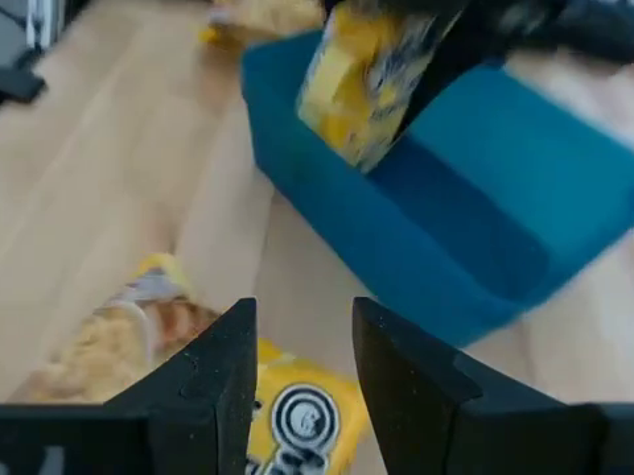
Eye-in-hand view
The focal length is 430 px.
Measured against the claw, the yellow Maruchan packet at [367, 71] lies right.
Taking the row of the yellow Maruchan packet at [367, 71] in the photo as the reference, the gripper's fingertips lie below it.
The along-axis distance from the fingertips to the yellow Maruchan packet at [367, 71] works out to 0.105 meters.
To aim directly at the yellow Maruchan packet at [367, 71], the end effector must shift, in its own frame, up.
